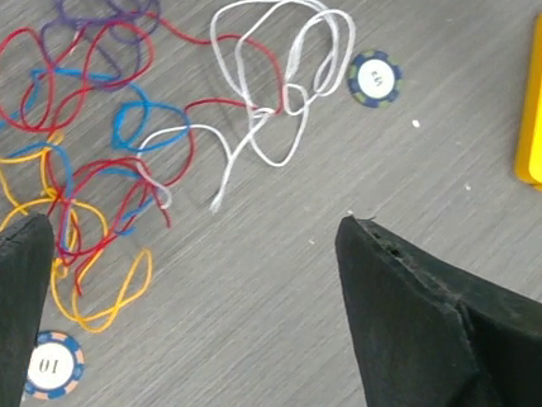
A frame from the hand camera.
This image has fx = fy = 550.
Question: Is the poker chip located at x=375, y=74 small enough across to fit a 0.8in opening? Yes or no?
Answer: no

